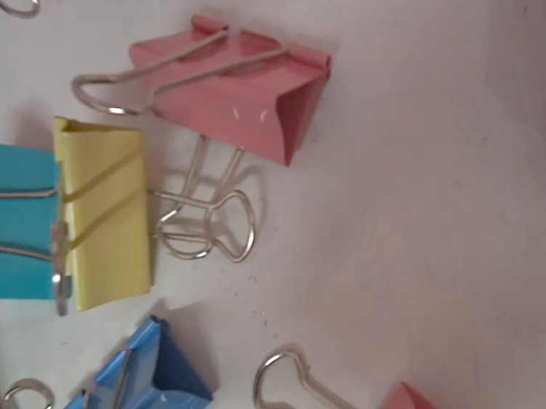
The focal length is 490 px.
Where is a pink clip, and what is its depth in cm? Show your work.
Position in the image: (251, 104)
Edge pixels: (203, 134), (240, 32)
Span in pixels = sqrt((240 - 203)^2 + (134 - 32)^2) = 109 px
Actual span: about 3.2 cm
Distance = focal length * actual span / span in pixels = 490 * 3.2 / 109 = 14.4 cm
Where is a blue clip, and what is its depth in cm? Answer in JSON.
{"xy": [164, 401], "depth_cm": 14.7}
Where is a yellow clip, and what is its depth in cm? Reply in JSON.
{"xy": [96, 150], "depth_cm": 15.0}
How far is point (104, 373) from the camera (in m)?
0.17
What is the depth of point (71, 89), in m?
0.18
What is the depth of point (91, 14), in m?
0.18
